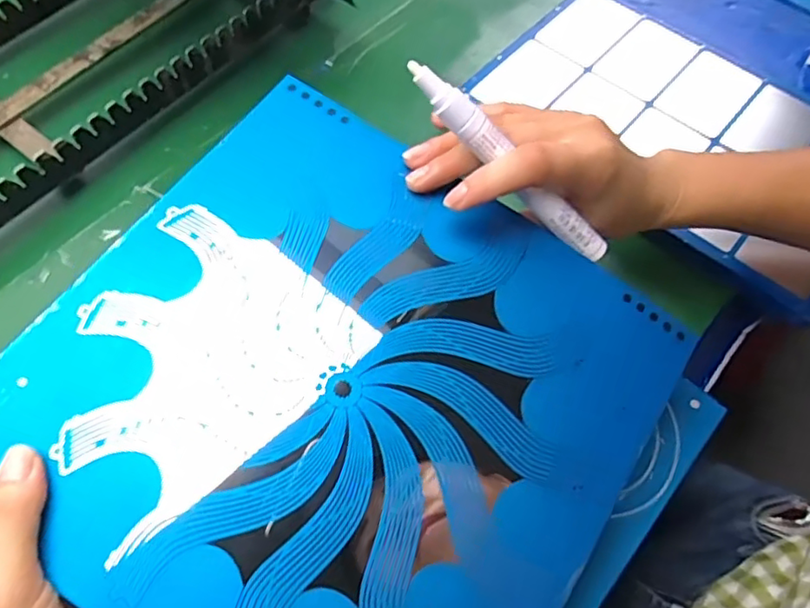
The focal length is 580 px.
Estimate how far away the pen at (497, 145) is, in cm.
27.4
